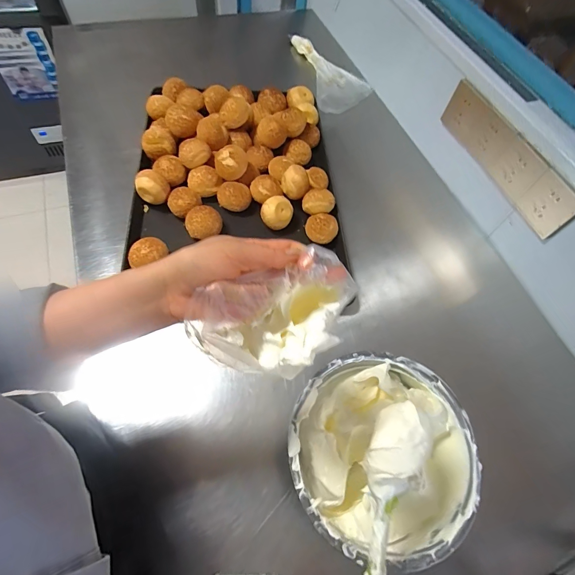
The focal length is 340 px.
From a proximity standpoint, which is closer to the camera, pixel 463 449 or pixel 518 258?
pixel 463 449

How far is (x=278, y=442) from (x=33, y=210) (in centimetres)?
157.4

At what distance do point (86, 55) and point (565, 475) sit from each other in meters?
1.497

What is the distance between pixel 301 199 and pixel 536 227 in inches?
16.64

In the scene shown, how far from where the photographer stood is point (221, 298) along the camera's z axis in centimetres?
25.5

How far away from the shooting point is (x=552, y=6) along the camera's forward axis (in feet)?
4.498

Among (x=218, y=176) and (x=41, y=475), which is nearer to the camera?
(x=41, y=475)

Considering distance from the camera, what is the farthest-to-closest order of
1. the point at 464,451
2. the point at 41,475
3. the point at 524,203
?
the point at 524,203
the point at 464,451
the point at 41,475

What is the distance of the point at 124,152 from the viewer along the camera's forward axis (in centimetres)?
72.6

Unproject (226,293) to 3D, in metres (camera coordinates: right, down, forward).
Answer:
(-0.045, 0.004, 0.254)

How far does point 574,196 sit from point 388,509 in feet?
1.764

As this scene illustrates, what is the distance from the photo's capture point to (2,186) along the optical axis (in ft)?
4.829

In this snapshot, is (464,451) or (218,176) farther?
(218,176)

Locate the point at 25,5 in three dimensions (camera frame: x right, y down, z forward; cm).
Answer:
(-75.5, -80.9, 98.8)

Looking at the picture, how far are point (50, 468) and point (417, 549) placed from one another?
39.6 cm

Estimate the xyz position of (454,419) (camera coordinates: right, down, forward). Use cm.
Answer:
(22.6, 18.0, 46.6)

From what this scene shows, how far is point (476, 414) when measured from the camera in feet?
2.696

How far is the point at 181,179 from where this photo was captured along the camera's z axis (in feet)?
2.236

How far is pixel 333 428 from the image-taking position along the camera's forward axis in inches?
18.68

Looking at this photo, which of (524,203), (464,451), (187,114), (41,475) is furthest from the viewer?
(187,114)

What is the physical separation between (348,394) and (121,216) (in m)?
0.518

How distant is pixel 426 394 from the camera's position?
0.477 m

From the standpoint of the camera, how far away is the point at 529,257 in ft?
2.112
